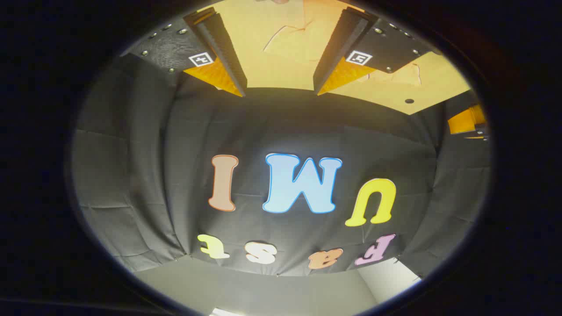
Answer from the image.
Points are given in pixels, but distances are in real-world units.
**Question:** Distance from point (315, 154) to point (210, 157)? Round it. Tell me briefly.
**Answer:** Just about 0.50 m.

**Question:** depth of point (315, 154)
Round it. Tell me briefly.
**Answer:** The camera is 0.61 m from point (315, 154).

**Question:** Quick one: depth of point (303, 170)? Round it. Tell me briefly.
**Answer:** It's 0.61 m away.

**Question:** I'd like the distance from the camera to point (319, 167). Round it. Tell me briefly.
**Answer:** It's 0.61 m away.

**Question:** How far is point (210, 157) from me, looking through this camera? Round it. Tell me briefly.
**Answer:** 0.63 m or so.

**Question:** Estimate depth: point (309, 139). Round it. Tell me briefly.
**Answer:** 0.61 m, roughly.

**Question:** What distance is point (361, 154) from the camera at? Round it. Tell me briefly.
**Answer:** The depth is 0.60 m.

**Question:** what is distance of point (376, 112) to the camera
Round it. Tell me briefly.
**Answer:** That's 0.58 m.

